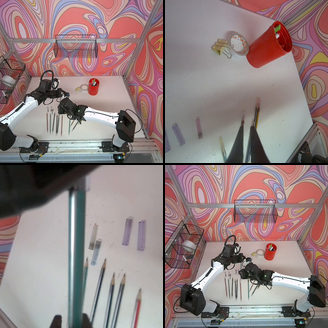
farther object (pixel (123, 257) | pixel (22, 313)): Pixel (22, 313)
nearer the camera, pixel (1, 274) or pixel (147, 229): Pixel (147, 229)
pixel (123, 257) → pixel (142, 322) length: 4 in
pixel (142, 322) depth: 10 in
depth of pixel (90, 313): 12 in
